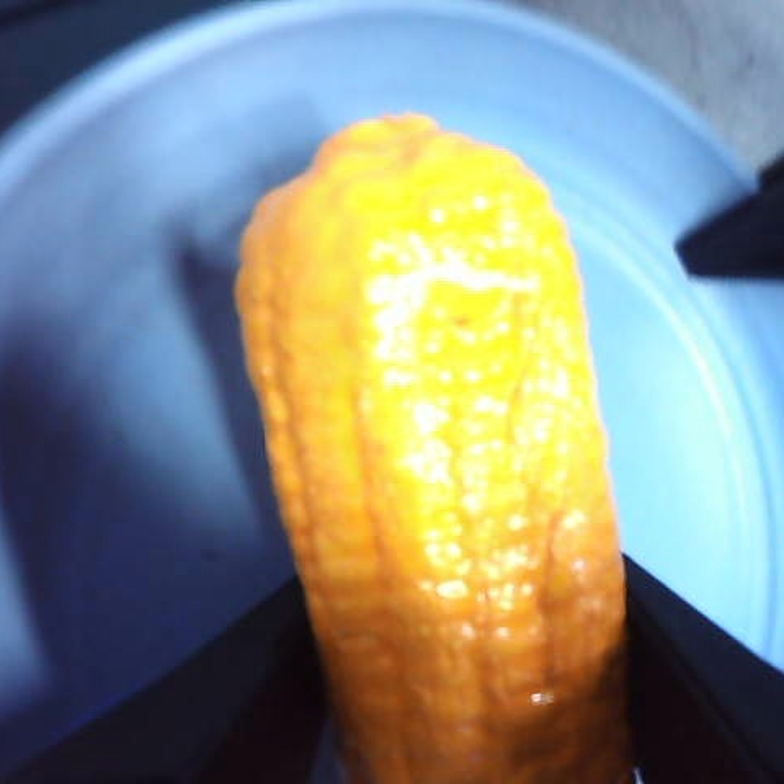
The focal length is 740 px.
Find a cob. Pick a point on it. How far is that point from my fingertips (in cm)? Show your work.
Where the fingertips would meet: at (480, 571), depth ~ 12.3 cm
Cob: at (432, 459), depth ~ 8.7 cm
Ahead = object depth - fingertip depth = 8.7 - 12.3 = -3.6 cm
Right of the fingertips ~ -0.6 cm
Down from the fingertips ~ -2.2 cm
Distance = sqrt(ahead**2 + right**2 + down**2) = sqrt((-3.6)**2 + (-0.6)**2 + (-2.2)**2) = 4.3 cm
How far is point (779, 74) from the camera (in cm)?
40.9
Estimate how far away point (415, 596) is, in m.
0.089
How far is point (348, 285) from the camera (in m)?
0.085
